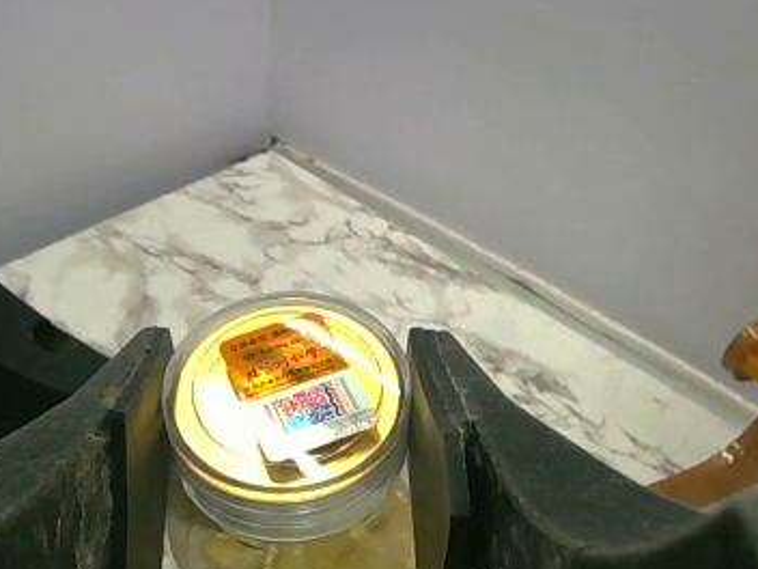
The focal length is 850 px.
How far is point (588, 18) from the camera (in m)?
0.652
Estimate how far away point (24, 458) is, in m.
0.089
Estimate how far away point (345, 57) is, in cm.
85.7
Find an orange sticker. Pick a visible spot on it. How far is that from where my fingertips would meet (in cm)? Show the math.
Where the fingertips would meet: at (294, 345), depth ≈ 14.9 cm
Orange sticker: at (274, 356), depth ≈ 13.8 cm
Forward = object depth − fingertip depth = 13.8 − 14.9 = -1.1 cm
Right of the fingertips ≈ -0.3 cm
Down from the fingertips ≈ 0.0 cm
Distance = √(forward² + right² + down²) = √((-1.1)² + (-0.3)² + 0.0²) = 1.1 cm
